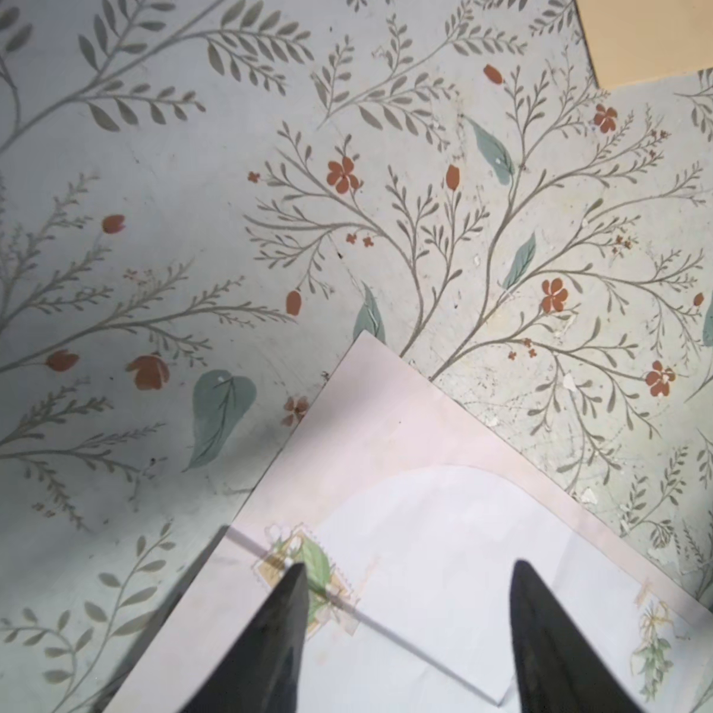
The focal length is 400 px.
Sliding a ruler held flat across the picture from its top edge downward, which of the letter located at column 423, row 493 or the tan envelope located at column 676, row 38 does the ruler reach first?
The tan envelope.
Seen from the wrist camera, if the tan envelope located at column 676, row 38 were carried over to a box held by the gripper, which way would the tan envelope located at column 676, row 38 move, left or right?
Left.
Which vertical line of a 3x3 composition grid lies farther from the tan envelope located at column 676, row 38: right or left?
Left.
